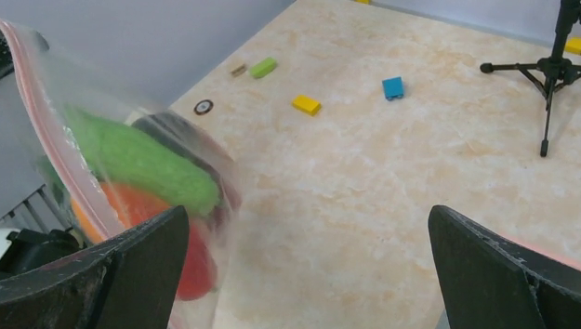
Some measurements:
### Is the gap between the camera and point (561, 313) smaller than 0.04 m?
No.

### Guess how far point (316, 2) is from the lens. Round it. Reply in plain English.
The camera sees point (316, 2) at a depth of 0.92 m.

### Camera-wise, point (121, 322) or point (501, 42), which is closer? Reply in plain English.
Of point (121, 322) and point (501, 42), nearest the camera position is point (121, 322).

### In this picture, how far from the camera is point (69, 32)? Round it. Reply in plain English.
In camera coordinates, point (69, 32) has a depth of 0.72 m.

### Point (357, 204) closer than 0.86 m to the lens?
Yes.

### Please estimate how far point (316, 2) lies from point (121, 322). Round it. Reply in plain English.
Taking depth into account, point (316, 2) and point (121, 322) are 0.93 m apart.

